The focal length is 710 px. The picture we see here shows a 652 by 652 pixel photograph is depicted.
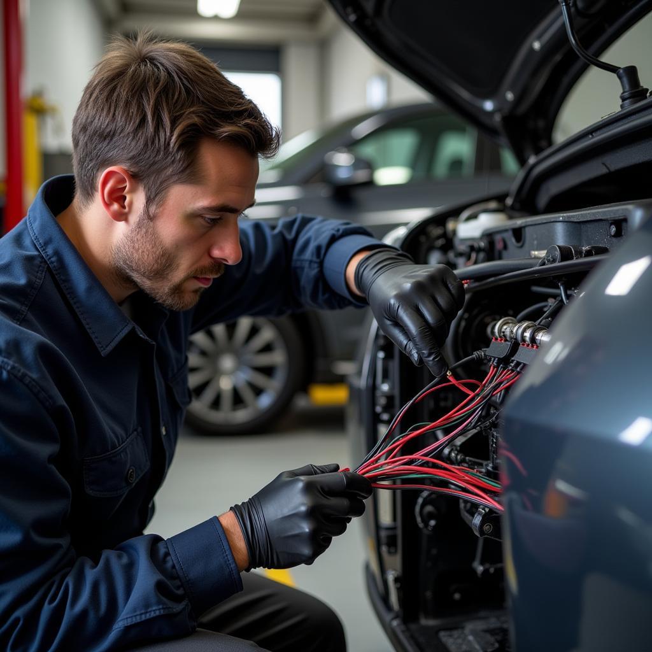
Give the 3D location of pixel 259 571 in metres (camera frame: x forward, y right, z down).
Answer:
(2.20, -0.21, 0.76)

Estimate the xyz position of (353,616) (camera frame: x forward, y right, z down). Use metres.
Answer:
(1.85, 0.07, 0.75)

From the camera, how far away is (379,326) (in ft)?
3.92

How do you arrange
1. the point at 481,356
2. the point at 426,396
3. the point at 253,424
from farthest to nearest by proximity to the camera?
the point at 253,424 > the point at 426,396 > the point at 481,356

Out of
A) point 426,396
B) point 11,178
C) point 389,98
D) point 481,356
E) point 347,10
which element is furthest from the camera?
point 389,98

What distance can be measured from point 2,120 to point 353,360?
257cm

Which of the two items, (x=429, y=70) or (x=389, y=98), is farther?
(x=389, y=98)

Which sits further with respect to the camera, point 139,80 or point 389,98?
point 389,98

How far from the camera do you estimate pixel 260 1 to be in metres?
9.55

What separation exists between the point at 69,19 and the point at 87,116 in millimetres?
7352

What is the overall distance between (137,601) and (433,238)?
0.94 meters

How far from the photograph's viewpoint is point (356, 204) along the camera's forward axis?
129 inches

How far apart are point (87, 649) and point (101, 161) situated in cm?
69

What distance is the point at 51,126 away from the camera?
20.9ft

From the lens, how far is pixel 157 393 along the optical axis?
3.87 ft

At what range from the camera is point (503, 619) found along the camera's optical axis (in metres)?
1.40

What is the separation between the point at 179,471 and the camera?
2.91m

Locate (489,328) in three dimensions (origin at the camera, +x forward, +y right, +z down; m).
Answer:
(1.15, 0.27, 0.00)

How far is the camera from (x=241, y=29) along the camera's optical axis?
1034 centimetres

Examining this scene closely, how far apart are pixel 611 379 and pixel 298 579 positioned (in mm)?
1665

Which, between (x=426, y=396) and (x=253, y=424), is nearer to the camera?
(x=426, y=396)

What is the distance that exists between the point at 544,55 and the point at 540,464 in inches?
48.0

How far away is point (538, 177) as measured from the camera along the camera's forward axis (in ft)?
4.56
